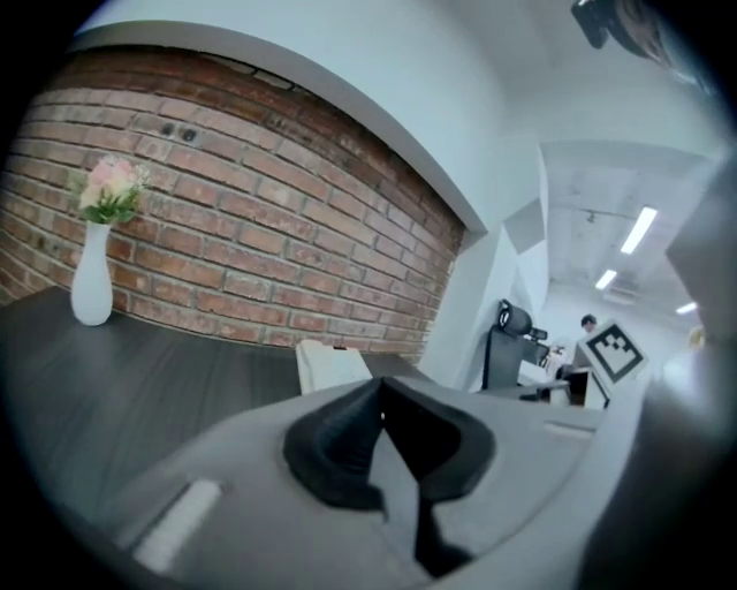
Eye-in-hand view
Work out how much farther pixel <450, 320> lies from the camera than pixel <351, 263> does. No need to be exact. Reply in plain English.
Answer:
Roughly 27 cm farther from the camera.
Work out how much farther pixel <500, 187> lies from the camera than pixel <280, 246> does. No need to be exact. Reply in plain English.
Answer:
Roughly 29 cm farther from the camera.
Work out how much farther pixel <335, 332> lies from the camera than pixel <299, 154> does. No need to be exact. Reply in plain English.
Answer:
Roughly 19 cm farther from the camera.
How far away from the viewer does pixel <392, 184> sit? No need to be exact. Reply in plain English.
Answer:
It's 55 cm away.
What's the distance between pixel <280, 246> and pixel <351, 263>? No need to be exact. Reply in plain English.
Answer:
I get 22 cm.
